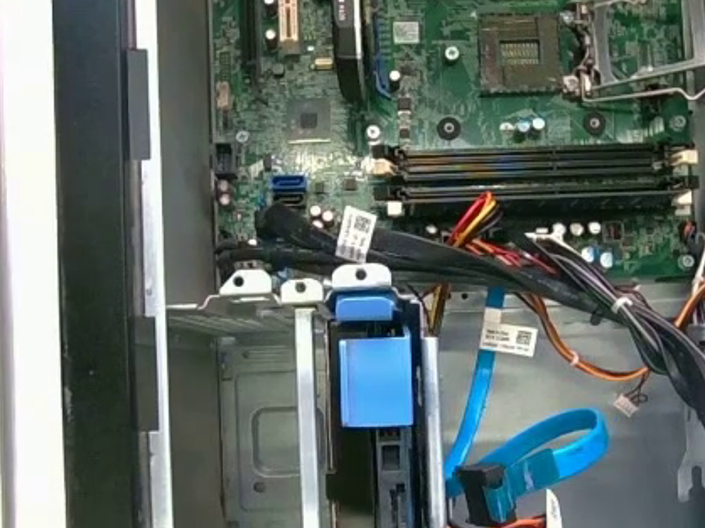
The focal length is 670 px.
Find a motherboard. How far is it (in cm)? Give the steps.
Pixel: (403, 78)
Edges: (213, 107), (688, 107)
Size in pixels = 688 - 213 = 475 px
Physical size ≈ 24.3 cm
Distance from the camera = focal length · physical size / size in pixels = 670 · 24.3 / 475 = 34.3 cm
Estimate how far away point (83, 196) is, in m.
0.18
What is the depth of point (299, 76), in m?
0.34
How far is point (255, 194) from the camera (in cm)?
33.9
